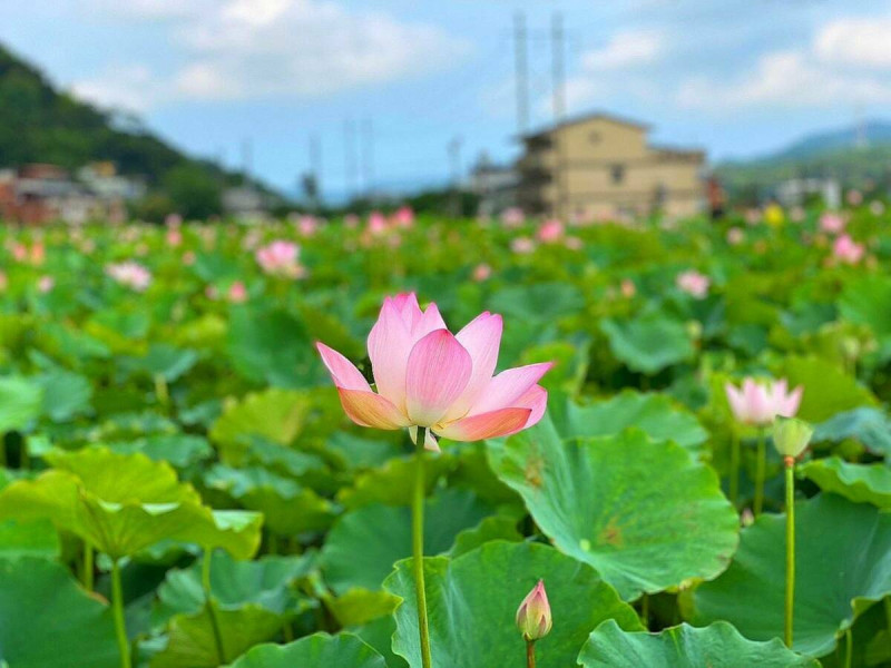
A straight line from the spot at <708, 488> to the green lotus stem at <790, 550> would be 0.22 m long.
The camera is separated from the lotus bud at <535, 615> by 1.39 m.
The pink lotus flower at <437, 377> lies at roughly 1.37 m from the camera.
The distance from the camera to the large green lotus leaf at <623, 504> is 1.84 m.
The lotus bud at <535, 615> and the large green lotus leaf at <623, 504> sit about 0.47 m from each other.
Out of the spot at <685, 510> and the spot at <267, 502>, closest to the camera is the spot at <685, 510>.
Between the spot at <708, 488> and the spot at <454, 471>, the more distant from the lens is the spot at <454, 471>.
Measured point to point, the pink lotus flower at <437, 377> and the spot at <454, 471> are 0.88 m apart.
